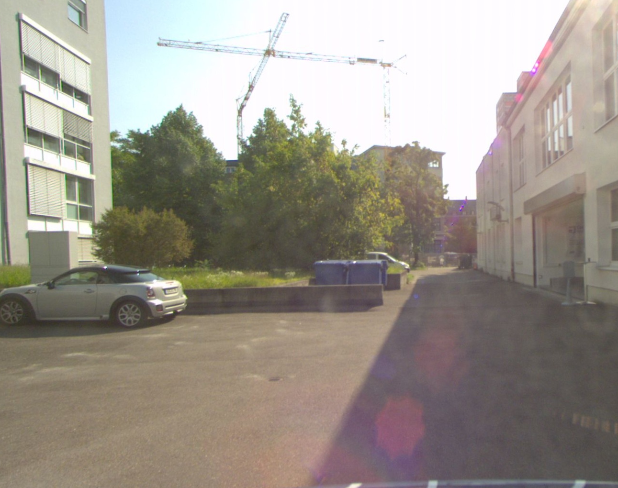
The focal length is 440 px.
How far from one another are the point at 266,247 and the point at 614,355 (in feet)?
54.9

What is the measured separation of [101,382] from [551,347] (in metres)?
6.69

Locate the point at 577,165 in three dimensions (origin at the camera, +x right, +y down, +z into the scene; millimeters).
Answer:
(7980, -2410, 11506)

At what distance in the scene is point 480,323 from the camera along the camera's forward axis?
902 centimetres

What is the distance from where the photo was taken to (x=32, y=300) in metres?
11.4

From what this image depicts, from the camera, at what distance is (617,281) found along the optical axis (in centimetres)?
878

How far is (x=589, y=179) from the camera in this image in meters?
10.5

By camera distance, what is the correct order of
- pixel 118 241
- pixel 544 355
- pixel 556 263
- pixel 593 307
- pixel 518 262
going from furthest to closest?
pixel 118 241 > pixel 518 262 > pixel 556 263 > pixel 593 307 > pixel 544 355

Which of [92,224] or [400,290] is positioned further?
[92,224]

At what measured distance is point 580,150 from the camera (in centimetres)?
1109

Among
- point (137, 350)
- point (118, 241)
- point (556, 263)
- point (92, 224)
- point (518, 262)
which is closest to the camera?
point (137, 350)

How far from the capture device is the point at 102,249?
903 inches

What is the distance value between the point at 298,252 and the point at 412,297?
7090mm

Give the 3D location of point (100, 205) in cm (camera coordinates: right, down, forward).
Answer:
(-1043, -195, 2788)

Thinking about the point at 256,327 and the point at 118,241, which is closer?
the point at 256,327

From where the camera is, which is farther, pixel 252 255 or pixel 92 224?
pixel 92 224

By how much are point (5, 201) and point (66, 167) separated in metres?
4.40

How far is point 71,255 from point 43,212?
33.6 feet

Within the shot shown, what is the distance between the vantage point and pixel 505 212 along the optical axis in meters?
23.0

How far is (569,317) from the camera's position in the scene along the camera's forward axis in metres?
8.82

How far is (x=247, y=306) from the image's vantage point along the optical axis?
509 inches

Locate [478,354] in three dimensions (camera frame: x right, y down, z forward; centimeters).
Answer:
(268, 174, 638)

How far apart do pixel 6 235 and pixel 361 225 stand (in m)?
14.2
